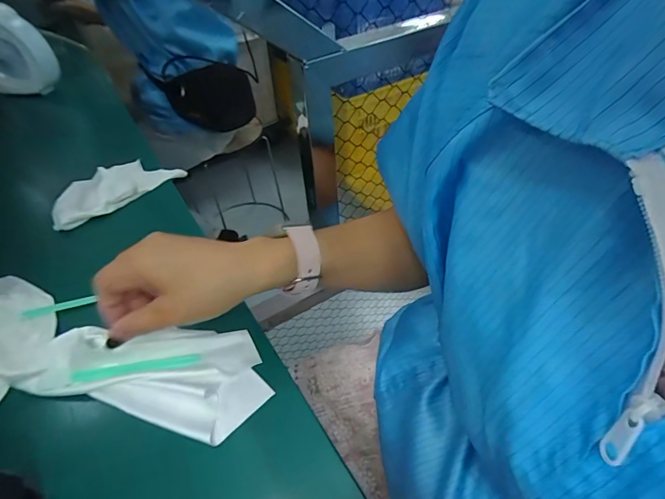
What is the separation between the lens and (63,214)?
0.440 m

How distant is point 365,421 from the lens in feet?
1.391

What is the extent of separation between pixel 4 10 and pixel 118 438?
2.353 feet

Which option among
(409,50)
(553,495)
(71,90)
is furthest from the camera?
(71,90)

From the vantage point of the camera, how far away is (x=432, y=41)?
35.4 centimetres

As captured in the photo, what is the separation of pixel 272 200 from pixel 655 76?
1532 mm

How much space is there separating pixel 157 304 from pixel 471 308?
8.20 inches

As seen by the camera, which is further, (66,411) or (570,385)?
(66,411)

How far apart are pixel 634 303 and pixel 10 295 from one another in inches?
18.67

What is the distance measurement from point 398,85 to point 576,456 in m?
0.334

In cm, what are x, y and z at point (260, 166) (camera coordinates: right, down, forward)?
(-28.4, -32.8, 156.0)

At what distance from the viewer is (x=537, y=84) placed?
169 millimetres

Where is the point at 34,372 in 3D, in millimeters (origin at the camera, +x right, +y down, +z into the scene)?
(-232, 96, 305)

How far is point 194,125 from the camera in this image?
101.9cm

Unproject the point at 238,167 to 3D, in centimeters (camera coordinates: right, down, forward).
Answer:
(-36.4, -31.7, 152.8)

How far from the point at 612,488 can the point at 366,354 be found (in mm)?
322

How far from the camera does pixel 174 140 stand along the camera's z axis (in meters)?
1.059

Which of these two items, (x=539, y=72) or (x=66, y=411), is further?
(x=66, y=411)

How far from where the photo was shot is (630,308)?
164mm

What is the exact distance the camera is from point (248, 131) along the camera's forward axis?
3.914ft

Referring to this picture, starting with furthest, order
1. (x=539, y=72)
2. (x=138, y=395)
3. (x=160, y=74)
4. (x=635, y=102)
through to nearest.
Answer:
(x=160, y=74) > (x=138, y=395) > (x=539, y=72) > (x=635, y=102)

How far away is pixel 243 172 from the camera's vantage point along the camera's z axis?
154.2 cm

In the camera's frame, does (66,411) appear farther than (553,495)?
Yes
